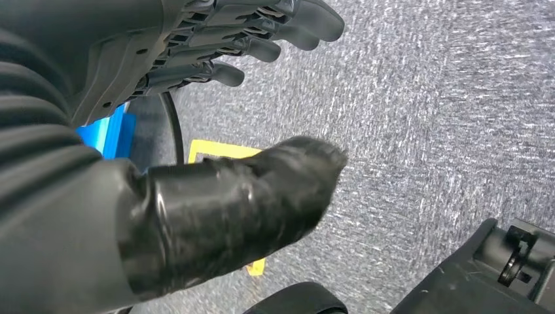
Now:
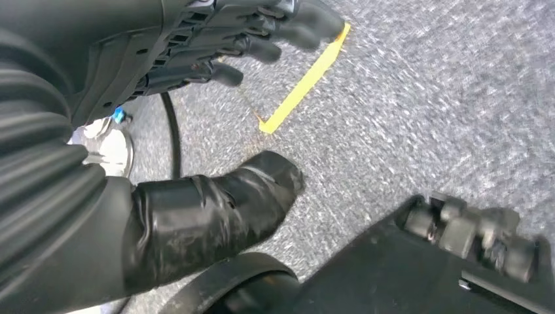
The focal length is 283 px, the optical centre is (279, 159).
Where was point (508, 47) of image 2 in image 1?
out of view
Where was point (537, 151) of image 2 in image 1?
out of view
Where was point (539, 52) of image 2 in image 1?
out of view
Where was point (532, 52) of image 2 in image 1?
out of view
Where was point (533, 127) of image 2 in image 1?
out of view
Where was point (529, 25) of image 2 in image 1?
out of view
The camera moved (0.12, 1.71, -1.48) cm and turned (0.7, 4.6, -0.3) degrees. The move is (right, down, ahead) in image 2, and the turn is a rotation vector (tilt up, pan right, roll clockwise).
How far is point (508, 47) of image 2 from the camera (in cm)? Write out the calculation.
Match in image 1: out of view, so can't triangulate
Depth ≈ 21.4 cm
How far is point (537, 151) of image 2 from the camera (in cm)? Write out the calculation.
Match in image 1: out of view, so can't triangulate
Depth ≈ 20.0 cm
